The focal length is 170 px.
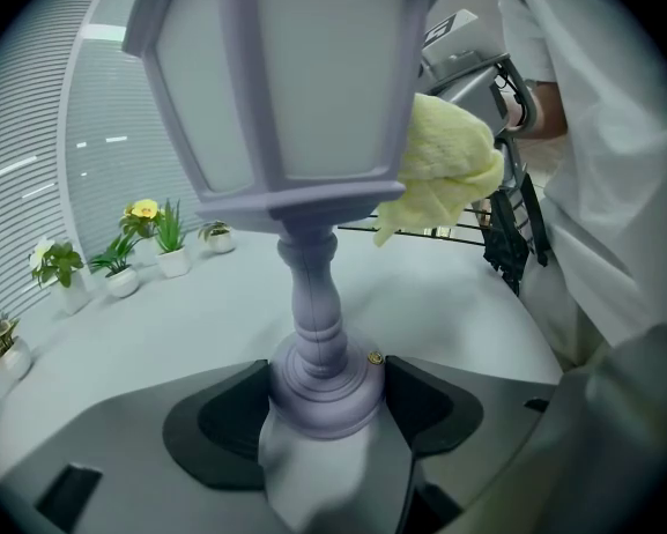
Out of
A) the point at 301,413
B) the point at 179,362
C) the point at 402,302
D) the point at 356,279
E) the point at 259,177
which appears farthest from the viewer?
the point at 356,279

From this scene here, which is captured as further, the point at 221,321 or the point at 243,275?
the point at 243,275

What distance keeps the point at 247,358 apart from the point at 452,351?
0.548 ft

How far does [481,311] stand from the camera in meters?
0.163

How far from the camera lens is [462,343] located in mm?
127

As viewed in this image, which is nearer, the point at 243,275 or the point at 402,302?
the point at 402,302

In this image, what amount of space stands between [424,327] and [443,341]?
0.022 metres

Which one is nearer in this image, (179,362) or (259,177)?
(259,177)

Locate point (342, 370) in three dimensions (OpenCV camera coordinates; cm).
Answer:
(0.4, 4.8, 7.3)

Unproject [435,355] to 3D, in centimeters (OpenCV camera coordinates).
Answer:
(8.2, 7.1, 12.0)

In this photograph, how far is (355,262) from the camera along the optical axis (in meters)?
0.288

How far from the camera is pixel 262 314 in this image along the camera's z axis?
16.9 centimetres

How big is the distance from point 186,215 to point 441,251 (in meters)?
0.968

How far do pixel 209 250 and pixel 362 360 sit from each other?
1.467 feet

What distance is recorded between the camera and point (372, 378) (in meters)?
0.076

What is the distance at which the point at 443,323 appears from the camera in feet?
0.501

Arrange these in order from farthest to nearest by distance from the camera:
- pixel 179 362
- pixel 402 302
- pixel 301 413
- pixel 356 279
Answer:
pixel 356 279
pixel 402 302
pixel 179 362
pixel 301 413

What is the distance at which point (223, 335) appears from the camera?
0.455 ft

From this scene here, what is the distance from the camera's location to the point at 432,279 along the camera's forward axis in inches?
9.21

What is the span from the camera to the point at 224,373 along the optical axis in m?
0.059

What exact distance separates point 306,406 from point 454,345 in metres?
0.133

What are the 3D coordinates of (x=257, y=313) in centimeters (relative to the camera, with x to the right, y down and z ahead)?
(-8.0, 4.9, 17.0)

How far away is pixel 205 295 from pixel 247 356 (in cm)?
13.4
